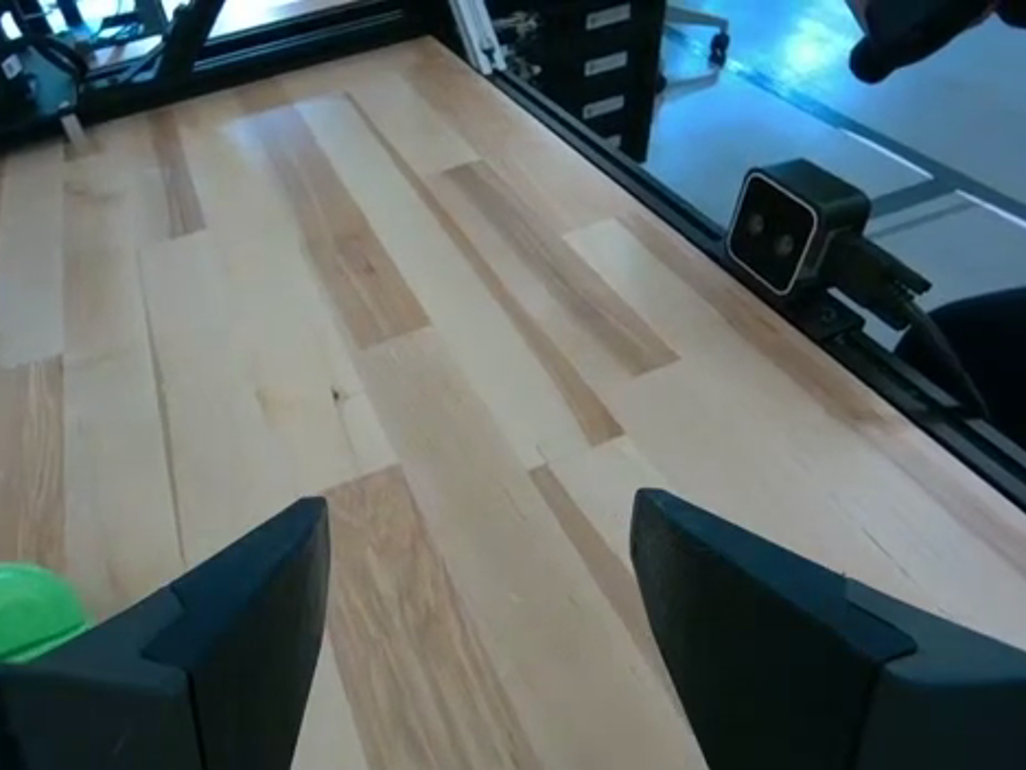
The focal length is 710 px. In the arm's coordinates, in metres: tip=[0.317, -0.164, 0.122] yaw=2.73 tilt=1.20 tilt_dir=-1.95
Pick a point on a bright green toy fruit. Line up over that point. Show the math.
Bright green toy fruit: pixel (7, 613)
Where the gripper would land: below the image
Error right in the image: about -0.142 m
Error up in the image: about 0.047 m
Image right, in the arm's axes = (cos(yaw), sin(yaw)) = (cos(2.73), sin(2.73)) = (-0.916, 0.400)
Image up, in the arm's axes = (-sin(yaw), cos(yaw)) = (-0.400, -0.916)
Move = error right * image right + error up * image up = -0.142 * (-0.916, 0.400) + 0.047 * (-0.400, -0.916) = (0.111, -0.100) m
Target = tip + move = (0.317, -0.164) + (0.111, -0.100) = (0.428, -0.264) m
Distance to move = sqrt(0.111^2 + (-0.100)^2) = 0.149 m
Lined up before moving (within 0.02 m)? 0.149 >= 0.02, so no
